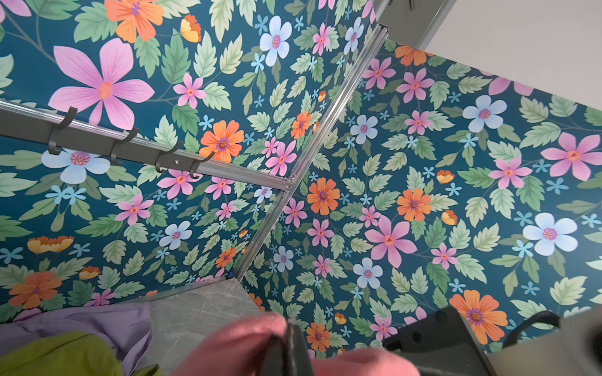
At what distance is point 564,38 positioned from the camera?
2.080 feet

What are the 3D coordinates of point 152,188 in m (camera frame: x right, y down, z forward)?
(-0.319, 0.001, 0.516)

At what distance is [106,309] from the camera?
550mm

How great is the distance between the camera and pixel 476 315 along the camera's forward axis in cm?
62.1

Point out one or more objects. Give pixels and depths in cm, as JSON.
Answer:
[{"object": "lilac-purple cloth", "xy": [95, 320], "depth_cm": 50.3}]

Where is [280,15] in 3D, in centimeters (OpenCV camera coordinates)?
(-4.2, -32.4, 51.2)

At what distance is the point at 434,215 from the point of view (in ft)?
2.243

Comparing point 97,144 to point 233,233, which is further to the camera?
point 233,233

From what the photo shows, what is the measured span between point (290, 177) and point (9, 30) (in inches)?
26.93

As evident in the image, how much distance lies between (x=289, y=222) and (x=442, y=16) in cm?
75.7

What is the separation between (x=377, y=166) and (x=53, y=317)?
0.844m

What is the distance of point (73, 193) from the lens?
0.409m

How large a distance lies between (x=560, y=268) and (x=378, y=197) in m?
0.412

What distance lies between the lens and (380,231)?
2.451ft

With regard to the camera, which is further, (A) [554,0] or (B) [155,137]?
(A) [554,0]

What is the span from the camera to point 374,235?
2.477ft

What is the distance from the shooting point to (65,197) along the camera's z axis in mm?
404

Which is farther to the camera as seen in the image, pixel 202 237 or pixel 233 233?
pixel 233 233
